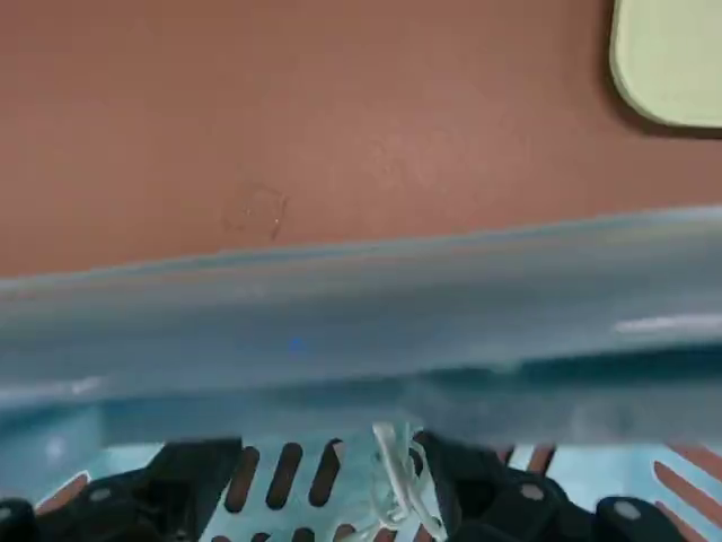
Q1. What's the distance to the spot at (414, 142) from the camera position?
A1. 204 mm

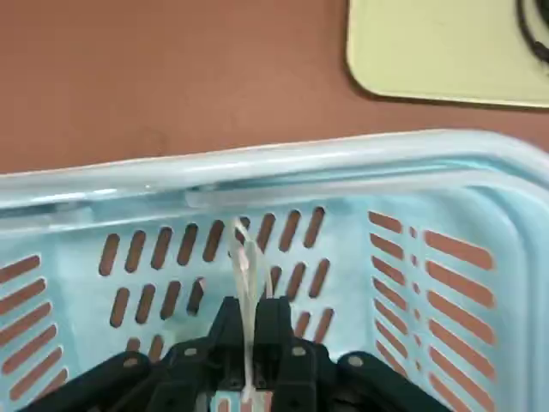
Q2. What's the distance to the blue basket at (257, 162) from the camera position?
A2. 102 mm

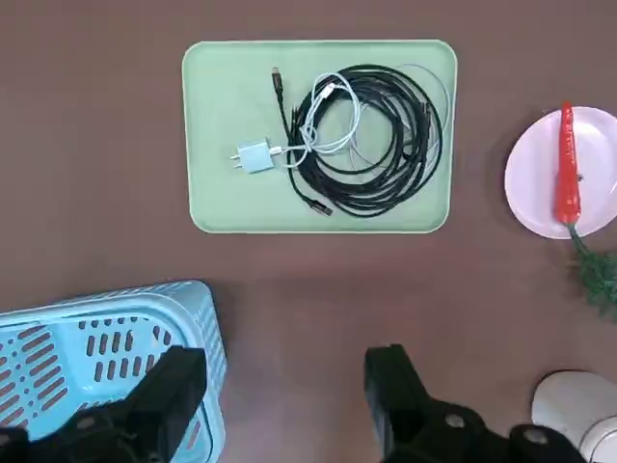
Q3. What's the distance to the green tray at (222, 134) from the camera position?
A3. 537 mm

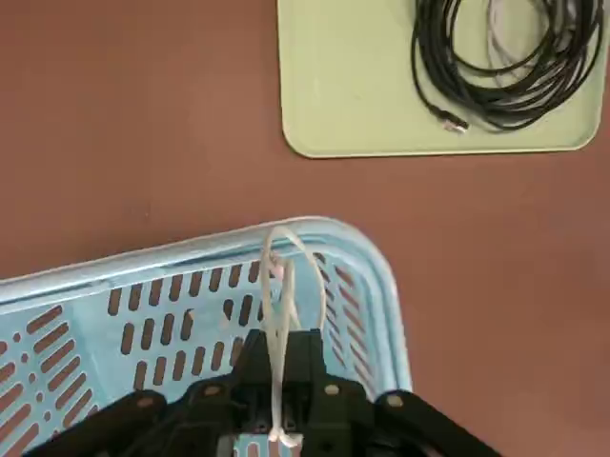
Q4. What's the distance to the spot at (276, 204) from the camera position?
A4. 402 mm

